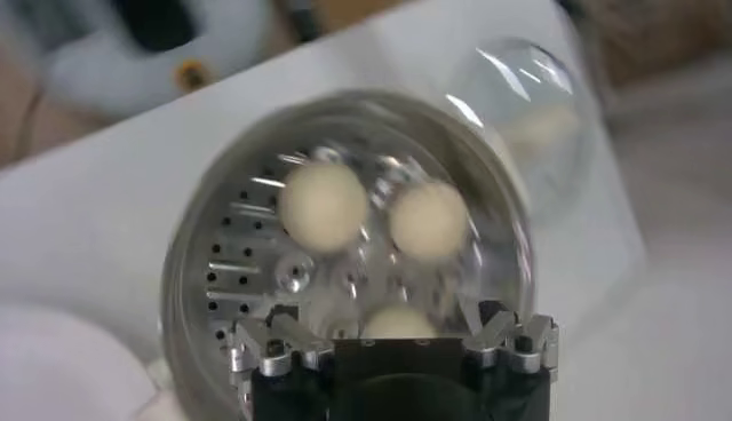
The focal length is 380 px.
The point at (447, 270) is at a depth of 373 mm.
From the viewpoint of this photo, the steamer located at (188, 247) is 280 mm away.
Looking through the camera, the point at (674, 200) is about 895 mm away.
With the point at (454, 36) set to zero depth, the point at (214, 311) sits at -251 mm.
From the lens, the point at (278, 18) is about 1214 mm away.
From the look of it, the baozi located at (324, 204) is 292 mm from the camera.
